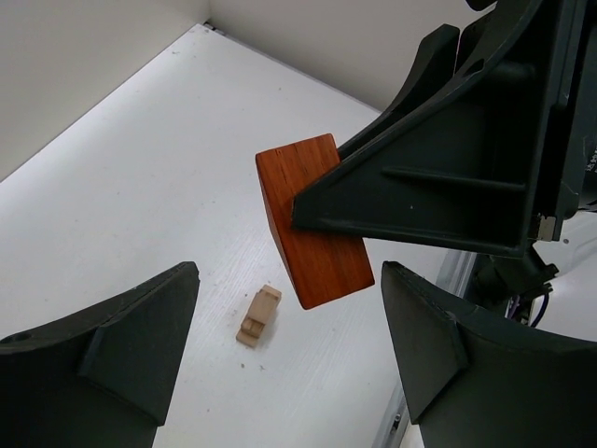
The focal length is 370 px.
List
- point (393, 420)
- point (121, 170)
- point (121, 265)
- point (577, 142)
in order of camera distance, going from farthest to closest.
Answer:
point (121, 170), point (121, 265), point (393, 420), point (577, 142)

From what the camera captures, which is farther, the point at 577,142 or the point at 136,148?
the point at 136,148

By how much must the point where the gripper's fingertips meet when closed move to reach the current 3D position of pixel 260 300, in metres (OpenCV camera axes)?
(-0.051, 0.083, 0.362)

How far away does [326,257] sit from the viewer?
5.33 inches

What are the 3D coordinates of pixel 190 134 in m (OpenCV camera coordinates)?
(-0.206, -0.176, 0.679)

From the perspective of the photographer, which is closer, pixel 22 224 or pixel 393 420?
pixel 393 420

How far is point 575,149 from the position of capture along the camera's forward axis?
0.420ft

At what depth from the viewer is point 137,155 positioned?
25.29 inches

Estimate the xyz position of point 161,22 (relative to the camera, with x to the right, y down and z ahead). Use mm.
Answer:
(-278, -411, 720)

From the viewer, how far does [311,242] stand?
135 mm

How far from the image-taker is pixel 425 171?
13.2cm

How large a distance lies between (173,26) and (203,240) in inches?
19.00

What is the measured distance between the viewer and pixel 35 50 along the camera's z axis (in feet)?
1.74

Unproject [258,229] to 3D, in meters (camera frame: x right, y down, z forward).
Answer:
(-0.071, 0.000, 0.612)

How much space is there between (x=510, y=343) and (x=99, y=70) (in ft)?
2.51

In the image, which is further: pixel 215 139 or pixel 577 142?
pixel 215 139

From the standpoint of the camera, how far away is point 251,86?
2.475 feet

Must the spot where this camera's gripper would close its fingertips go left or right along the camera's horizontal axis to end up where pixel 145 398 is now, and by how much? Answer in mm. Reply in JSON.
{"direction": "left", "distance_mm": 37}

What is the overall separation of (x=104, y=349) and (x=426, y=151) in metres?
0.12

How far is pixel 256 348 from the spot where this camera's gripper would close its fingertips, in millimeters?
411

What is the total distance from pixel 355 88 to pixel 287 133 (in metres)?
0.22

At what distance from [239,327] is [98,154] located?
0.39 metres

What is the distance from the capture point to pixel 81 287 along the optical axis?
52.9 cm

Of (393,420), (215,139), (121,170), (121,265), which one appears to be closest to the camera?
(393,420)

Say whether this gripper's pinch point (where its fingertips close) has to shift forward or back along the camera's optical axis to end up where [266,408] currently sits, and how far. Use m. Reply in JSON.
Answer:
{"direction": "forward", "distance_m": 0.343}

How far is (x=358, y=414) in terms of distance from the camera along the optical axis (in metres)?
0.50

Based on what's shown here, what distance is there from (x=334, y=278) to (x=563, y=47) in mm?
110
